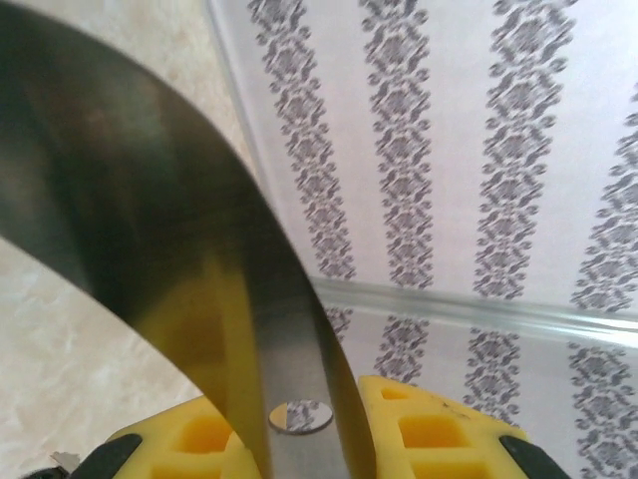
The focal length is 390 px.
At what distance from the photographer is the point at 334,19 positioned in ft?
1.42

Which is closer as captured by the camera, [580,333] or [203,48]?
[203,48]

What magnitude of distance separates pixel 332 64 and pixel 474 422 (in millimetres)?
470

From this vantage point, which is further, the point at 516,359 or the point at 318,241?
the point at 318,241

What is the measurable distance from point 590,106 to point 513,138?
0.08 meters

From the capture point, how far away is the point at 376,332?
65.8 cm

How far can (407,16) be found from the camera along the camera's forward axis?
40.8 cm

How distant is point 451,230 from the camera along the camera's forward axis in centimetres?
56.9

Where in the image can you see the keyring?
(199, 249)

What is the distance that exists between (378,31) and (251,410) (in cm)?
45.4

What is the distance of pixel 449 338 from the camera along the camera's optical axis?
0.62 metres

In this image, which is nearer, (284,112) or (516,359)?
(284,112)

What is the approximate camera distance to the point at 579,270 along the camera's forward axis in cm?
53.8

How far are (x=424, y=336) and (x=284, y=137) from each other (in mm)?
382

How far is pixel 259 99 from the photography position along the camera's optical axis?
0.53 meters

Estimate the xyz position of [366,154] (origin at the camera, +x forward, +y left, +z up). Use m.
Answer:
(0.534, -0.064, 0.122)

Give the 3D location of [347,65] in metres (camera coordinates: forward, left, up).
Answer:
(0.463, -0.033, 0.211)

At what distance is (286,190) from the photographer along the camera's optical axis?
624mm
